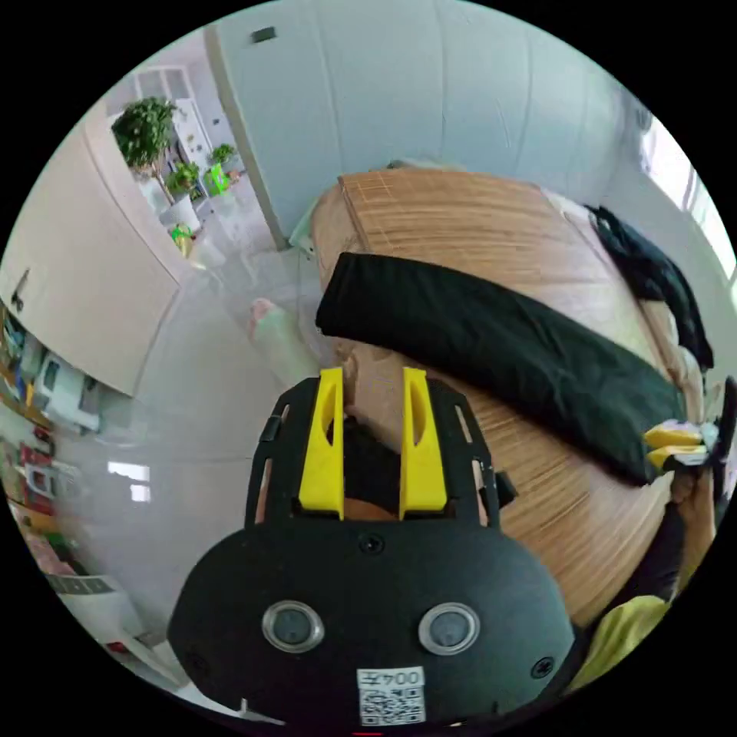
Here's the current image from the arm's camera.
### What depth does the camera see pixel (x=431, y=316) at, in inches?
10.7 inches

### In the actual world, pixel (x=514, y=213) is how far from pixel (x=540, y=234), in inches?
4.1 inches

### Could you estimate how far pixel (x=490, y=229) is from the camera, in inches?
16.5 inches

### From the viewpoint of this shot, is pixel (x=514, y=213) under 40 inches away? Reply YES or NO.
YES

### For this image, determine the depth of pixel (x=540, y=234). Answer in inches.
17.1 inches

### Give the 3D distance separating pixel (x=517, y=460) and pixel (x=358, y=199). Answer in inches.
25.3 inches

